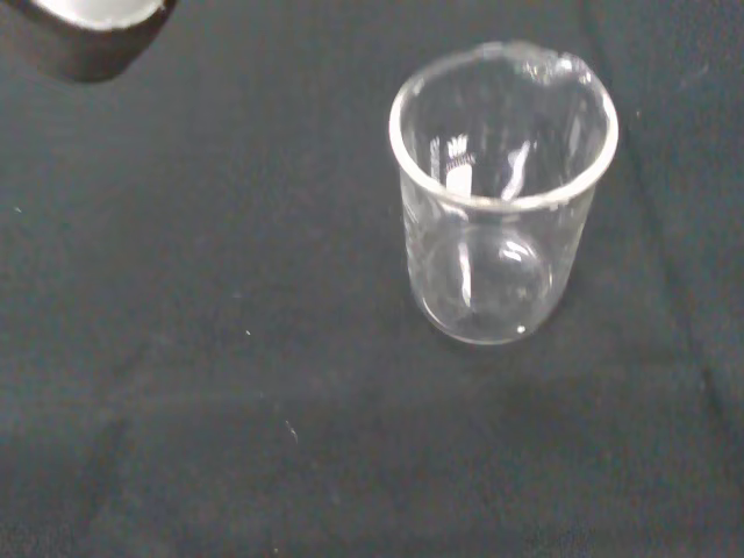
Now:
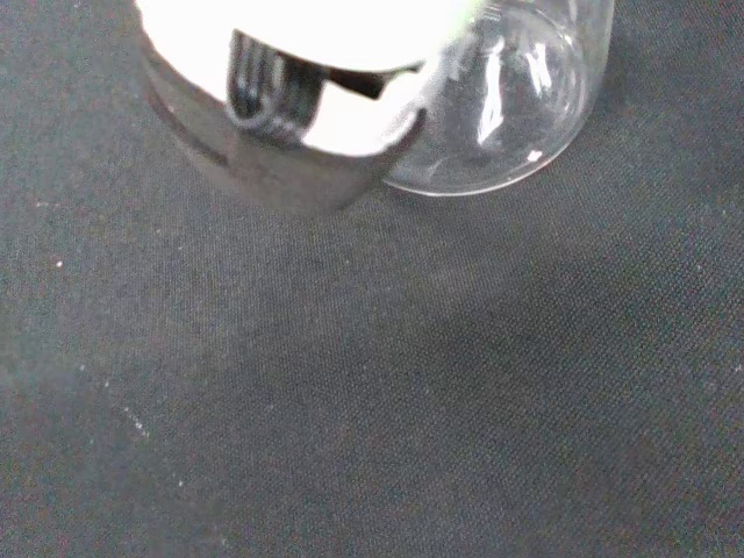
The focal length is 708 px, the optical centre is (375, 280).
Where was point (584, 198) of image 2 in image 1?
[548, 352]
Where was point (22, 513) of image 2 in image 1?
[228, 472]
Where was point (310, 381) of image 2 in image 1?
[391, 426]
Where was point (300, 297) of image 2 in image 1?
[389, 379]
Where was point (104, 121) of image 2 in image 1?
[281, 254]
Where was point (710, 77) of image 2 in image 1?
[624, 298]
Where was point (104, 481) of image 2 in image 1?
[275, 461]
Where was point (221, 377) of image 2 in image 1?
[342, 415]
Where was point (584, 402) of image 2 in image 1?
[533, 460]
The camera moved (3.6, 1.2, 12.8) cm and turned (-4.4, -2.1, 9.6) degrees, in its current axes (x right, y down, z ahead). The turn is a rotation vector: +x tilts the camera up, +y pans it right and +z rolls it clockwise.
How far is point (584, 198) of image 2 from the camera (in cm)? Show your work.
Match in image 1: (548, 352)
Lens distortion: small
With the camera's turn undone = (548, 352) rotated by (4.4, 2.1, -9.6) degrees = (580, 266)
Shift in y = 266 − 198 = 68 px
Pixels from centre = 266 − 280 = -14 px
Depth = (focal length × move down − pixels from centre × move ahead) ÷ shift = (708 × 1.2 − (-14) × 12.8) ÷ 68 = (849.6 − (-179.2)) ÷ 68 = 1028.8 ÷ 68 = 15.1 cm
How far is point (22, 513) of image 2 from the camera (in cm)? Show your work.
Match in image 1: (228, 472)
Lens distortion: small
With the camera's turn undone = (228, 472) rotated by (4.4, 2.1, -9.6) degrees = (286, 433)
Shift in x = 286 − 22 = 264 px
Pixels from centre = 286 − 375 = -89 px
Depth = (focal length × move right − pixels from centre × move ahead) ÷ shift = (708 × 3.6 − (-89) × 12.8) ÷ 264 = (2548.8 − (-1139.2)) ÷ 264 = 3688 ÷ 264 = 14.0 cm
